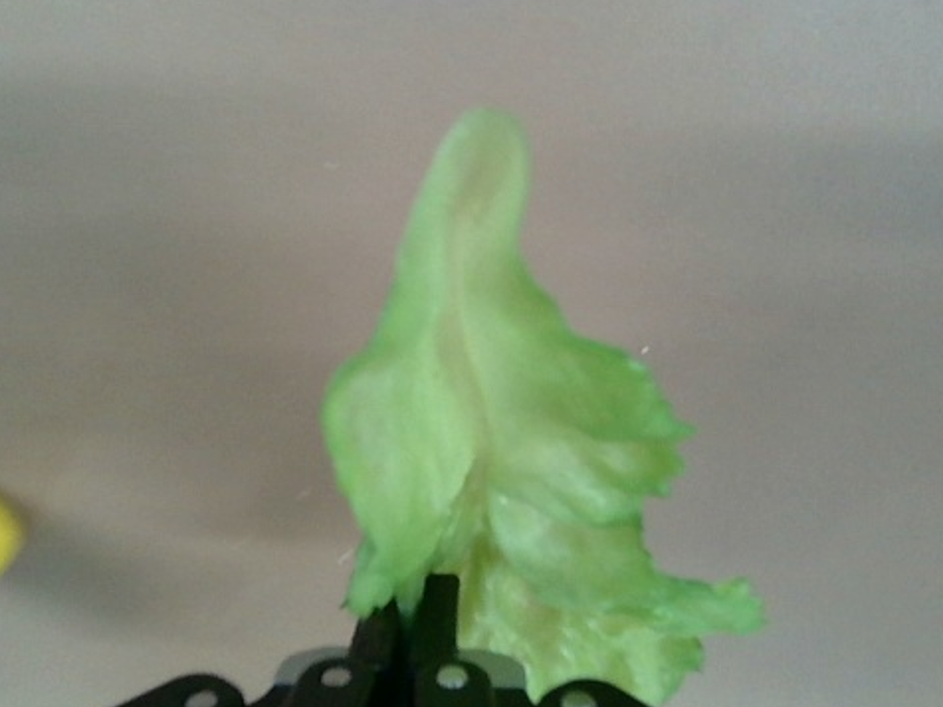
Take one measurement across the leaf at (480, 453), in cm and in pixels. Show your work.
Actual span ~ 6.5 cm
Edges: (360, 522), (639, 364)
Span in the image = sqrt((639 - 360)**2 + (522 - 364)**2) = 321 px
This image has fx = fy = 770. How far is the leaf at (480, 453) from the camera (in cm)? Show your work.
Distance = focal length * actual span / span in the image = 770 * 6.5 / 321 = 15.6 cm
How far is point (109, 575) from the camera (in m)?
0.324
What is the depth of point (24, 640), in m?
0.340
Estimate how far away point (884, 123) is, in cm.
24.5
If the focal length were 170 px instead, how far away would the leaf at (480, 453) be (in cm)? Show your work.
Distance = focal length * actual span / span in the image = 170 * 6.5 / 321 = 3.4 cm
